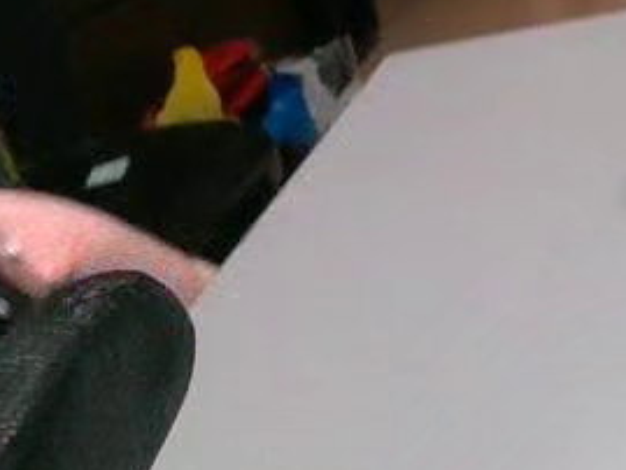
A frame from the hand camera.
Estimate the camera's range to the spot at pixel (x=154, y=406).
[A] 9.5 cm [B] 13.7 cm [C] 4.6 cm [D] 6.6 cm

[A]

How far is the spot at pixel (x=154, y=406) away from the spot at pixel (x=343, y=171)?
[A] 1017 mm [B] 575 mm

[B]

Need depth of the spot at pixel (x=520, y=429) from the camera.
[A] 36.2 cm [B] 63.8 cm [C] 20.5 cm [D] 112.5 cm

[A]

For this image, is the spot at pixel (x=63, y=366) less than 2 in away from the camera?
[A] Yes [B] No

[B]

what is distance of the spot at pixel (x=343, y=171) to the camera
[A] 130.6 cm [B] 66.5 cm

[B]

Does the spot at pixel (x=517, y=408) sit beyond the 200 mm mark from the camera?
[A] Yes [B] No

[A]

